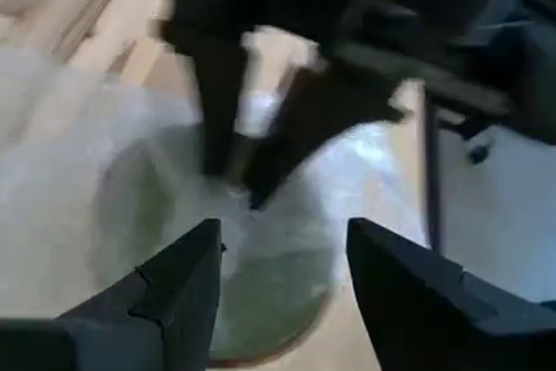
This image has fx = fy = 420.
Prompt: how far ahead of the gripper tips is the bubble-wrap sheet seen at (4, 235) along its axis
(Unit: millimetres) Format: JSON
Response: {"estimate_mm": 101}

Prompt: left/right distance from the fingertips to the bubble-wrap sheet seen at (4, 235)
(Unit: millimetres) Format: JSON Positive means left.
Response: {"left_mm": 136}

